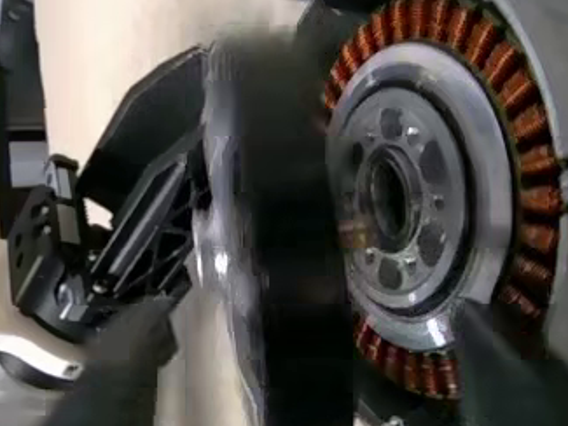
**What's the depth to the rotor seen at column 278, row 274? A rough figure will do.**
10cm

**What is the distance between the camera and the housing seen at column 502, row 184? A rough figure will do.**
10cm

**Checking: how far is the surface at column 34, row 409 from my camera right now? A rough figure will do.**
26cm

**Work out which of the surface at column 278, row 14 and the surface at column 465, row 187 is closer to the camera.**
the surface at column 465, row 187

**Give me the depth of the surface at column 472, row 114. A rough figure will do.**
11cm

**In this photo, does the surface at column 374, row 416 lie less than 20cm from the point the shot was taken from? Reply YES or NO.**
YES

**How far is the rotor seen at column 278, row 274 located from the housing seen at column 502, row 184? A rough figure will do.**
4cm

**Which is at less depth: the surface at column 226, row 151 or the surface at column 60, row 194?**
the surface at column 226, row 151

